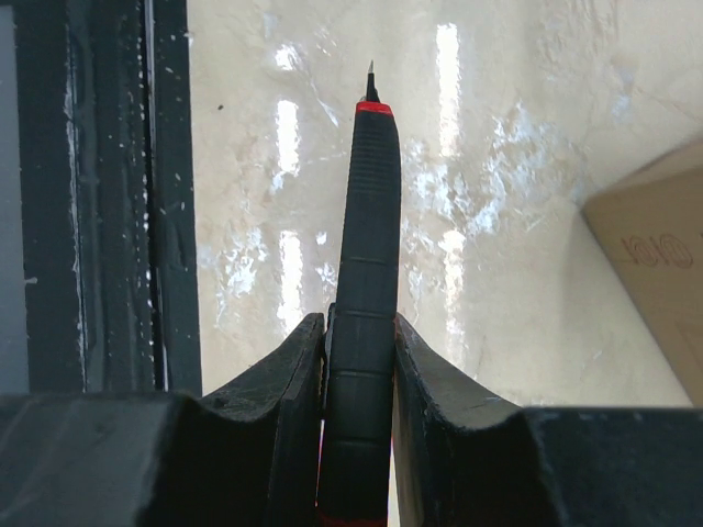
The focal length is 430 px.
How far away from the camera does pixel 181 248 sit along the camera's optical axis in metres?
0.371

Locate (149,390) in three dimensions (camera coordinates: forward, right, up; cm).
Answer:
(36.6, -18.0, -10.3)

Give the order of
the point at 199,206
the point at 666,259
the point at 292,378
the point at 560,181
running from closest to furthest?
the point at 292,378 < the point at 666,259 < the point at 560,181 < the point at 199,206

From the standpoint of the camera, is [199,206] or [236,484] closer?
[236,484]

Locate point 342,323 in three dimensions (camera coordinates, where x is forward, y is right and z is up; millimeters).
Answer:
(113, -5, -14)

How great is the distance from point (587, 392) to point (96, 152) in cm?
45.0

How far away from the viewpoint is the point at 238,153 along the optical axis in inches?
14.11

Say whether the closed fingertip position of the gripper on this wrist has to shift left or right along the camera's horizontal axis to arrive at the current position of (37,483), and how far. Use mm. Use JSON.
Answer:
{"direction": "left", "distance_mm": 22}

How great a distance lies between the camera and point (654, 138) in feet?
1.083

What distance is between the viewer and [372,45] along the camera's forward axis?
34.7 cm

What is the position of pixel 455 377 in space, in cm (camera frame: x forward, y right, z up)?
(9.0, 2.0, -2.2)

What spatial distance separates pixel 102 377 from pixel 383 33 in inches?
14.62

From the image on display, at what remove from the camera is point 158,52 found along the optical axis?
0.363 metres

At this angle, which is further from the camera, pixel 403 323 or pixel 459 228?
pixel 459 228

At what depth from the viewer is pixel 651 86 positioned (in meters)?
0.329

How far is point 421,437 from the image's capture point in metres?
0.075

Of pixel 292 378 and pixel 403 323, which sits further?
pixel 403 323

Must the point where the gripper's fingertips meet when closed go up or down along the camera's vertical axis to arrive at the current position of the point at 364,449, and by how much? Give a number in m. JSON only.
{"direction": "down", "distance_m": 0.024}

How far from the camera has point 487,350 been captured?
1.130 feet

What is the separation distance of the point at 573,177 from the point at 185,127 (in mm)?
321

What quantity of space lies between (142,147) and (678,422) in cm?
40.7

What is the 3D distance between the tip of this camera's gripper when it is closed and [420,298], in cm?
20.5

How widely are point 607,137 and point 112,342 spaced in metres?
0.438

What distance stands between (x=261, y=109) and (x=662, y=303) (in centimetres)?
33.2

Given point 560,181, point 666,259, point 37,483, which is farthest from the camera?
point 560,181

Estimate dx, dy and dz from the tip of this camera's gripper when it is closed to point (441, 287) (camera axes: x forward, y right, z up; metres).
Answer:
(0.197, 0.066, 0.004)

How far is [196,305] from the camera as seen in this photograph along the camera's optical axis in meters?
0.369
